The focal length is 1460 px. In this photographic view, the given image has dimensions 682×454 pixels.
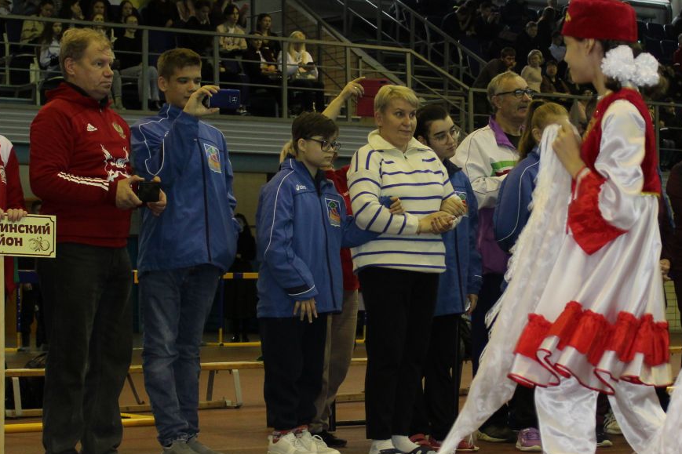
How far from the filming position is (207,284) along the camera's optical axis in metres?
7.09

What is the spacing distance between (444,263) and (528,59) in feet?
37.8

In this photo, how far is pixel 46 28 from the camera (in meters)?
16.5

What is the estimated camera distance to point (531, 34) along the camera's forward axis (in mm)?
21547

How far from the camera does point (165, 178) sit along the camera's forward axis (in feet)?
23.1

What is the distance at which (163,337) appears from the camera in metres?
7.01

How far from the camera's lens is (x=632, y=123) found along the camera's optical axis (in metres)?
4.53

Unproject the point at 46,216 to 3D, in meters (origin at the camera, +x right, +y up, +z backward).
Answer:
(-1.31, 0.04, -6.55)

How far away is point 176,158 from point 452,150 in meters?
1.85

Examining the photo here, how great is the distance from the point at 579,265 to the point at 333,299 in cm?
299

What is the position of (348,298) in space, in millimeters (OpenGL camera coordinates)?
(40, -403, -8249)

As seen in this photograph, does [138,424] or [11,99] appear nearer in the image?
[138,424]

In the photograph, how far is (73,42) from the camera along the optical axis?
6.74 meters

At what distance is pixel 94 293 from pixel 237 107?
9546 mm

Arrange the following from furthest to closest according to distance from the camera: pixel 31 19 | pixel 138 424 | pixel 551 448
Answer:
1. pixel 31 19
2. pixel 138 424
3. pixel 551 448

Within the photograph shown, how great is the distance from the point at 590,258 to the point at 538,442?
3548 mm

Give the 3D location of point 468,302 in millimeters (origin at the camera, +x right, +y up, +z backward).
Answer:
(721, -424, -8222)

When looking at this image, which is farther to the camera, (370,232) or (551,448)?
(370,232)

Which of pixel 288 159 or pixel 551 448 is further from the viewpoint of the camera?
pixel 288 159

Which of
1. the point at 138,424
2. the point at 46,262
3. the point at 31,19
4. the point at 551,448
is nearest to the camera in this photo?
the point at 551,448

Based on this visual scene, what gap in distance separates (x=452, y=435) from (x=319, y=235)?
8.88 feet

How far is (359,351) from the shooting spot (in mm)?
15277

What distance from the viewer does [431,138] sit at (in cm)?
819
